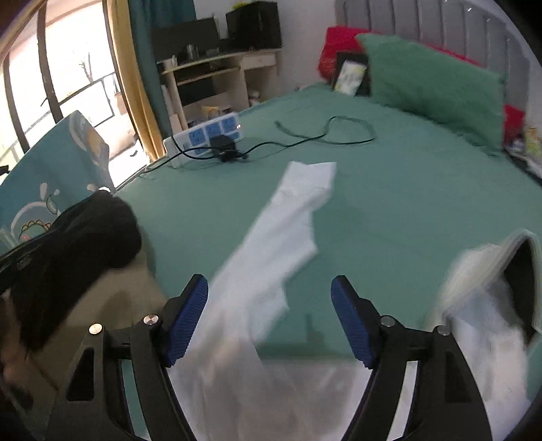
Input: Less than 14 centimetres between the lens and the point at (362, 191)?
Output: no
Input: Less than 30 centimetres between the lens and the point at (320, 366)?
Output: yes
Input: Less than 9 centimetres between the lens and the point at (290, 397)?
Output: no
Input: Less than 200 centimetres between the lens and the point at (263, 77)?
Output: yes
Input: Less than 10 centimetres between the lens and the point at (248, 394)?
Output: no
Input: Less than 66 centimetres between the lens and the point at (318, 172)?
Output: yes
